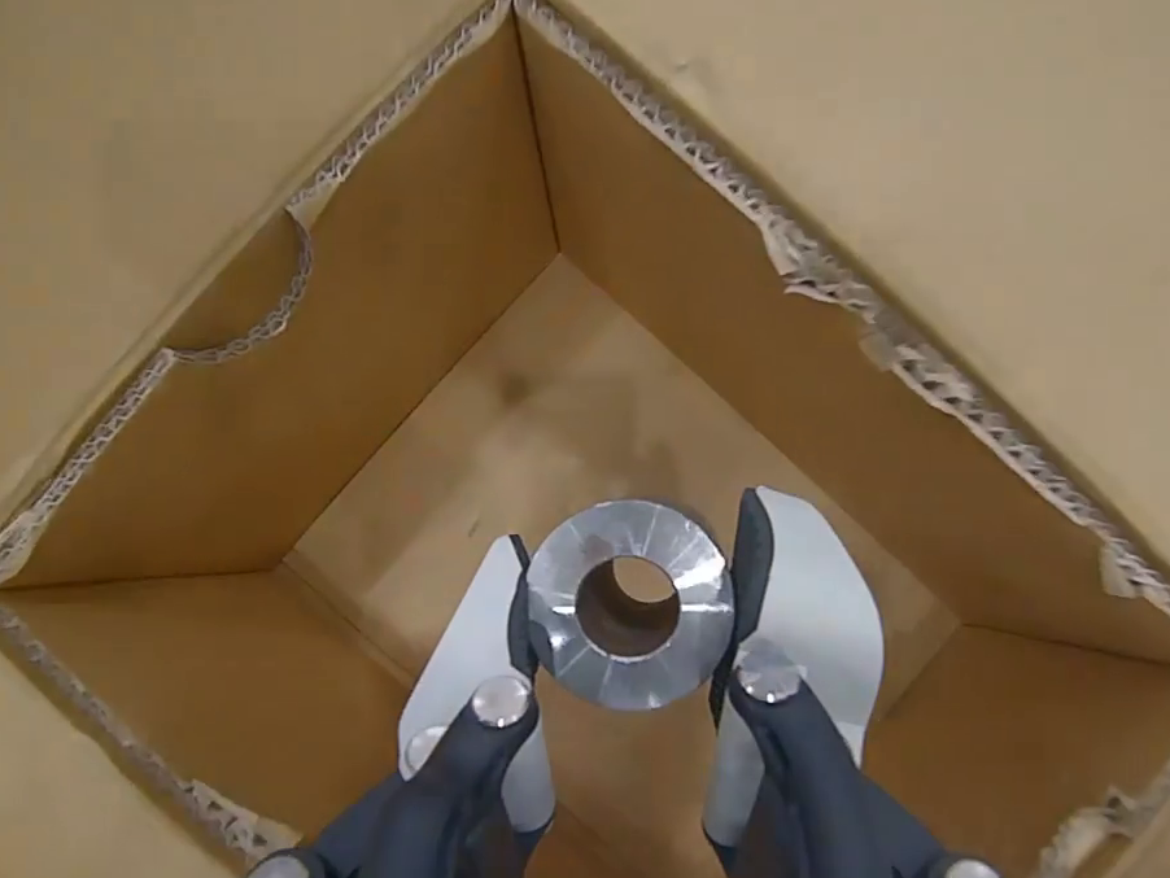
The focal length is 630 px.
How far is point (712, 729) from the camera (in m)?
0.319
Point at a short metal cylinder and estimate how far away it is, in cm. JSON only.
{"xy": [616, 649], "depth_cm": 10.5}
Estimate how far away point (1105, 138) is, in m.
0.164
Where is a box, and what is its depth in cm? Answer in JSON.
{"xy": [283, 249], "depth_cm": 17.5}
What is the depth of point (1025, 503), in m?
0.189
